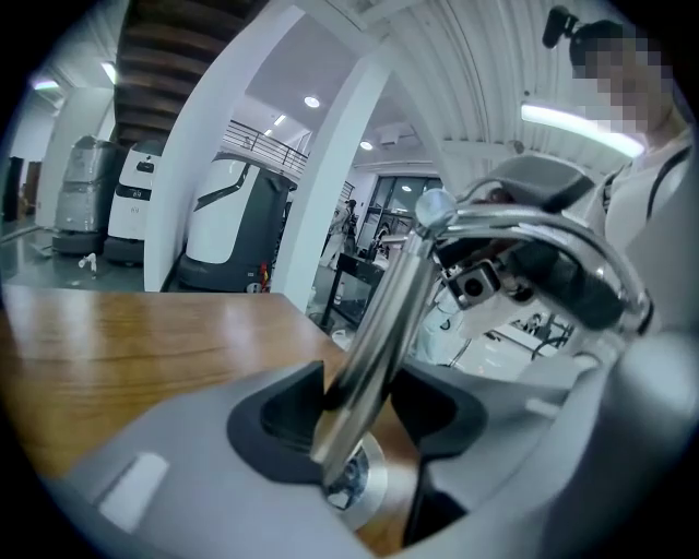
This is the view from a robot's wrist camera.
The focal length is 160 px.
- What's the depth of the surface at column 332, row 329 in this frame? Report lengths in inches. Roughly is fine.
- 54 in
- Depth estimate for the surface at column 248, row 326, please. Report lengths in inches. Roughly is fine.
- 12 in
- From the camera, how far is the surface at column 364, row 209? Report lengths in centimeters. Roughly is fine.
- 665 cm
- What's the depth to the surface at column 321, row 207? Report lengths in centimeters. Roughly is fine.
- 97 cm
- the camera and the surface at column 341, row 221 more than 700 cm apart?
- No
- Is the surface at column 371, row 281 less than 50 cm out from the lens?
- No
